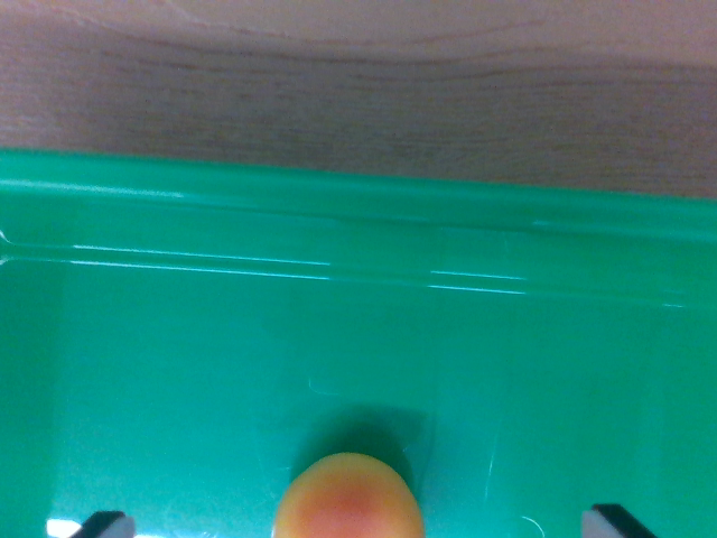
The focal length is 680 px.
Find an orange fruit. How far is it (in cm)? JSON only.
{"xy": [350, 499], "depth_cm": 26.6}
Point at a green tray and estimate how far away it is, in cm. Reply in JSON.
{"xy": [337, 202], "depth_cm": 18.3}
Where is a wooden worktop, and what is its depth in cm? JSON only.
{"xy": [359, 101], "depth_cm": 31.0}
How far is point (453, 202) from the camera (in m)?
0.18
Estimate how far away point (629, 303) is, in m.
0.31
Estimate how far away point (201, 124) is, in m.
0.31
